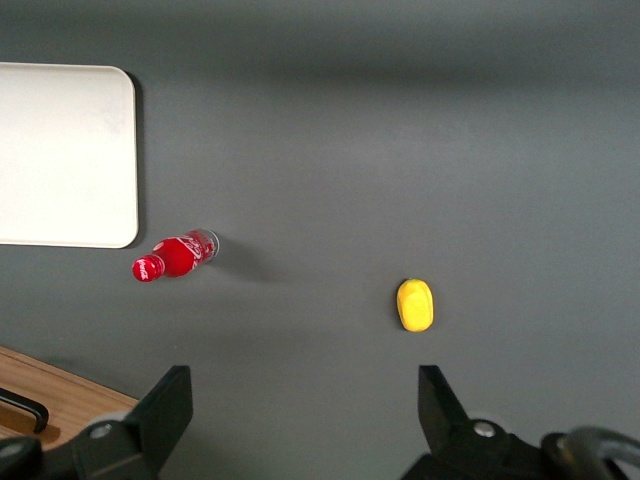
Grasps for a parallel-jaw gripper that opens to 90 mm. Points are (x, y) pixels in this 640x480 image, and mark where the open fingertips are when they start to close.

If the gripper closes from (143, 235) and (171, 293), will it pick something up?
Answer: Yes

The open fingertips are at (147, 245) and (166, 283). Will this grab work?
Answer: Yes

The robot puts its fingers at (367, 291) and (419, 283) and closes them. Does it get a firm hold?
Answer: No

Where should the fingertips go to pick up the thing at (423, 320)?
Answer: [[389, 304], [435, 300]]

